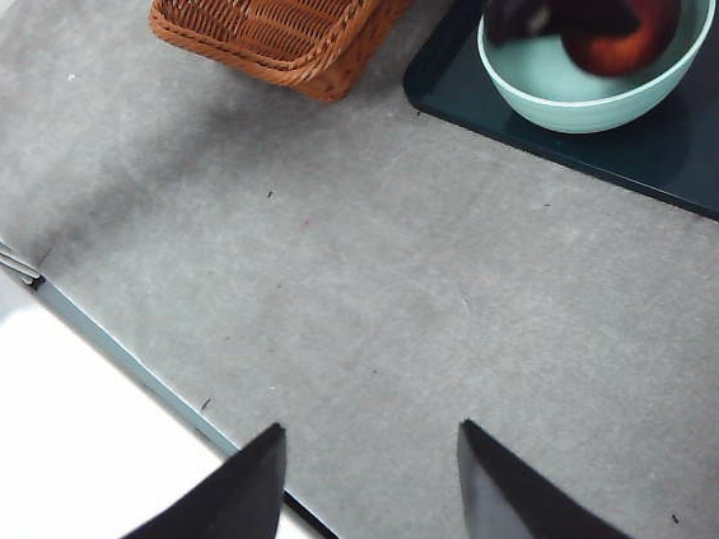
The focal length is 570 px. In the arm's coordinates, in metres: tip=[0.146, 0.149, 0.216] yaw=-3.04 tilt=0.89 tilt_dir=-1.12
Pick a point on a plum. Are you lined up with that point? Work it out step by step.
Plum: at (625, 43)
Where the gripper would land if it went straight down: (520, 522)
Offset right in the picture ≈ 0.087 m
Offset up in the picture ≈ 0.234 m
Picture right, in the arm's axes = (cos(yaw), sin(yaw)) = (cos(-3.04), sin(-3.04)) = (-0.995, -0.101)
Picture up, in the arm's axes = (-sin(yaw), cos(yaw)) = (0.101, -0.995)
Move = offset right * picture right + offset up * picture up = 0.087 * (-0.995, -0.101) + 0.234 * (0.101, -0.995) = (-0.063, -0.242) m
Goal = tip + move = (0.146, 0.149) + (-0.063, -0.242) = (0.083, -0.093) m
Distance to move = sqrt((-0.063)^2 + (-0.242)^2) = 0.250 m
Lined up (within 0.02 m)? 0.250 >= 0.02, so no
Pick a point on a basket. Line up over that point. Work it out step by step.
Basket: at (276, 38)
Where the gripper would land if it went straight down: (520, 522)
Offset right in the picture ≈ -0.152 m
Offset up in the picture ≈ 0.367 m
Picture right, in the arm's axes = (cos(yaw), sin(yaw)) = (cos(-3.04), sin(-3.04)) = (-0.995, -0.101)
Picture up, in the arm's axes = (-sin(yaw), cos(yaw)) = (0.101, -0.995)
Move = offset right * picture right + offset up * picture up = -0.152 * (-0.995, -0.101) + 0.367 * (0.101, -0.995) = (0.188, -0.350) m
Goal = tip + move = (0.146, 0.149) + (0.188, -0.350) = (0.334, -0.201) m
Distance to move = sqrt(0.188^2 + (-0.350)^2) = 0.397 m
Lined up already (within 0.02 m)? 0.397 >= 0.02, so no
